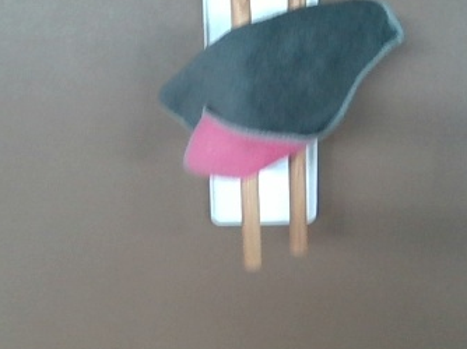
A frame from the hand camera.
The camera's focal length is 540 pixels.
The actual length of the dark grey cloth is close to 19 cm.
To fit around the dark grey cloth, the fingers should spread 9 cm.
